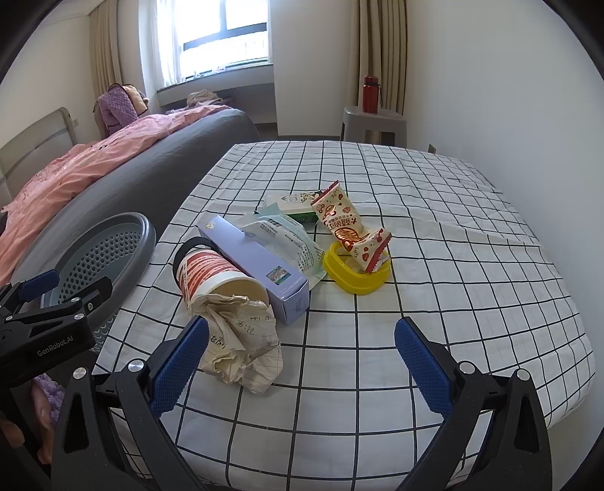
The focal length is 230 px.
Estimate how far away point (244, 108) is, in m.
2.136
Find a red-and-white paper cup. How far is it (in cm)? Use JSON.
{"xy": [211, 272], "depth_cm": 17.3}
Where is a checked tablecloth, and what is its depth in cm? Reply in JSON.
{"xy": [434, 264], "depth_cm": 25.6}
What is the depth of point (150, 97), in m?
1.713
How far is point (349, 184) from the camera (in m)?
0.401
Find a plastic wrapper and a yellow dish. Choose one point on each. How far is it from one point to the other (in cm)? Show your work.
Plastic wrapper: pixel (291, 242), depth ≈ 23.8 cm
Yellow dish: pixel (351, 272), depth ≈ 22.7 cm
Offset in the image plane ≈ 6.8 cm
Depth offset = 23.8 − 22.7 = 1.1 cm
Total distance = √(offset in the image plane² + depth offset²) = √(6.8² + 1.1²) = 6.9 cm
